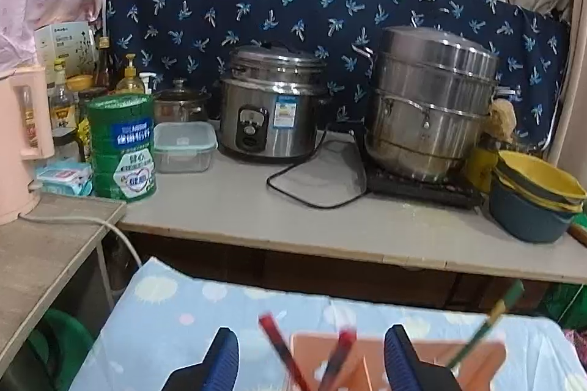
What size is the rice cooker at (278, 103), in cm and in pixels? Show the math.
True span ≈ 23.2 cm
Edges: (222, 101), (322, 105)
Span in pixels = sqrt((322 - 222)^2 + (105 - 101)^2) = 100 px
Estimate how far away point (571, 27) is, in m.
0.799
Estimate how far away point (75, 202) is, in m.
0.564
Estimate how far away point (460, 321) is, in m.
0.525
